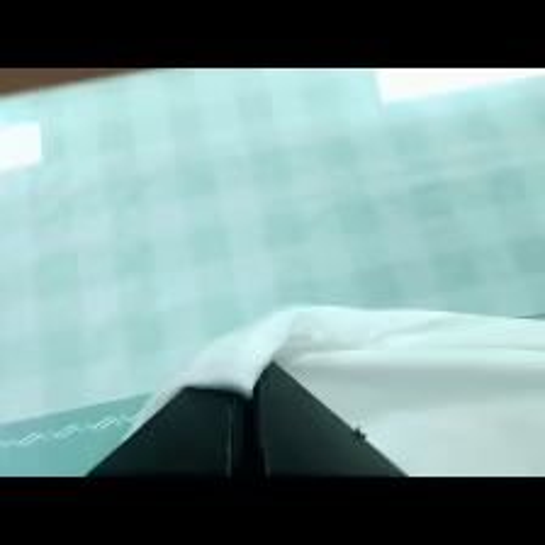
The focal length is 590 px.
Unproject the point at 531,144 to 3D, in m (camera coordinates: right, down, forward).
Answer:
(0.297, -0.147, 0.626)

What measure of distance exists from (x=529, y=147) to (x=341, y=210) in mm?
215

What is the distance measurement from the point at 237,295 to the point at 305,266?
7.5 centimetres

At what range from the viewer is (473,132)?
62.5 centimetres

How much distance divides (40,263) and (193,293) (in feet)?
0.526

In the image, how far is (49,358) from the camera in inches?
22.11

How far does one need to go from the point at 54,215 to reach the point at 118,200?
0.067 meters

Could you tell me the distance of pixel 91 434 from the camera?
0.535 metres

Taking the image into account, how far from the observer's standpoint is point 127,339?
564 mm

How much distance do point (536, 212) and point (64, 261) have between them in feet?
1.586

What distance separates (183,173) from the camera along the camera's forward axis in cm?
62.2

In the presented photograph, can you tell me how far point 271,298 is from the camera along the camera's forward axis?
57.7 centimetres

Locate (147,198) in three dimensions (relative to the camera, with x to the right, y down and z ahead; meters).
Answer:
(-0.112, -0.088, 0.614)

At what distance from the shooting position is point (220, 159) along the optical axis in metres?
0.627

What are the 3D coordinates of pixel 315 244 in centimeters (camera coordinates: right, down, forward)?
(6.2, -3.8, 59.5)

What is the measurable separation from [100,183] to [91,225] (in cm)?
4.8

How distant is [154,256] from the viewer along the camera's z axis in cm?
59.3

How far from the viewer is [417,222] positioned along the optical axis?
0.599m
